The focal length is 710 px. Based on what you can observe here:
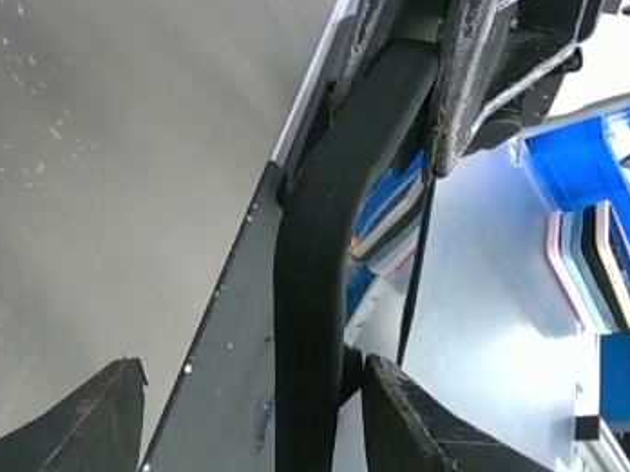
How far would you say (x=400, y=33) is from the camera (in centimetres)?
14.1

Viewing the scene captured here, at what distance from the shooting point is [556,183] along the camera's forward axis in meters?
0.844

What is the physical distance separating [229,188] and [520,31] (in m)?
0.233

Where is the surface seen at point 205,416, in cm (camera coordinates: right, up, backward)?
(-5.4, -8.9, -33.8)

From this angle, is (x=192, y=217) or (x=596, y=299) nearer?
(x=192, y=217)

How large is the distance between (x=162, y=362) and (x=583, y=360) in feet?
2.185

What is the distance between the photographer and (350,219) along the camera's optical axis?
4.57 inches

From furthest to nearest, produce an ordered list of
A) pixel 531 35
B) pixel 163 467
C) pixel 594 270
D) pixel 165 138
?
pixel 594 270
pixel 165 138
pixel 163 467
pixel 531 35

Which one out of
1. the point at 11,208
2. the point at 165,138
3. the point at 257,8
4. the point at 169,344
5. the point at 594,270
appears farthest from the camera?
the point at 594,270

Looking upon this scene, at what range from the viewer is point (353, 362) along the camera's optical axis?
0.140 m

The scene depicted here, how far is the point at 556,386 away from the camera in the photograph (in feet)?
2.498

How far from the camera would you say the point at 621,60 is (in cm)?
39.8

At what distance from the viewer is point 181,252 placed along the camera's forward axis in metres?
0.353

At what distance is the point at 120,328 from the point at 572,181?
2.158ft

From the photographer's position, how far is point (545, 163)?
32.87 inches

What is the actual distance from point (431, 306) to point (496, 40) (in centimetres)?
41.6

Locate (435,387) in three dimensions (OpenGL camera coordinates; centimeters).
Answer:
(8.9, -11.5, -53.6)

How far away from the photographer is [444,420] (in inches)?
4.20

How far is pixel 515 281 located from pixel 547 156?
0.594 feet

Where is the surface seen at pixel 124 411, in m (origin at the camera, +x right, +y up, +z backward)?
(-0.034, -0.031, -0.120)

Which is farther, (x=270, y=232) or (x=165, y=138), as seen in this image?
(x=270, y=232)

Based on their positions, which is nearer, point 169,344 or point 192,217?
point 169,344

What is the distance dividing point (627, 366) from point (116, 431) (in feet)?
9.434
